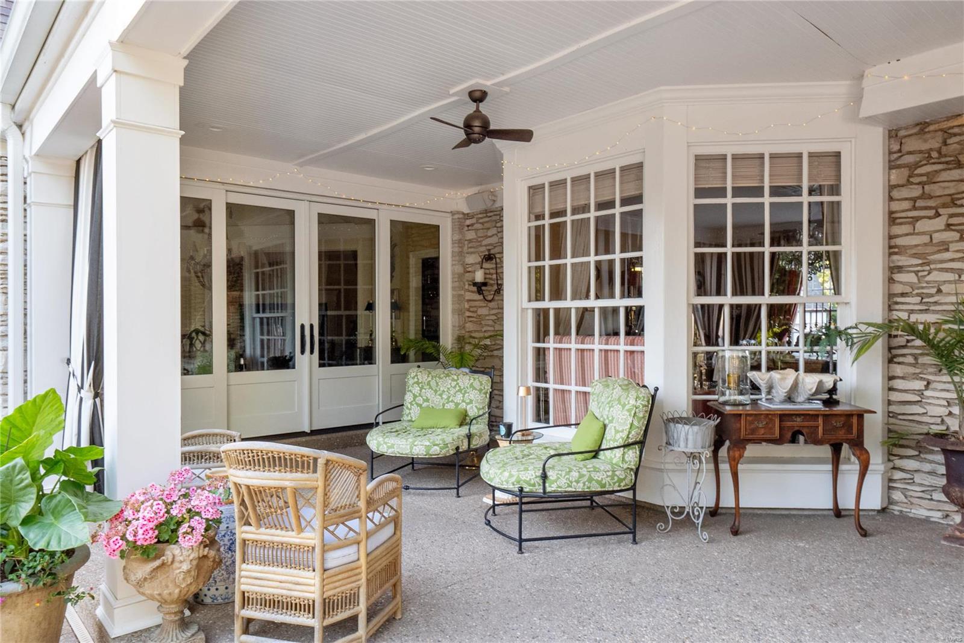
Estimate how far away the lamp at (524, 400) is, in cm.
483.0
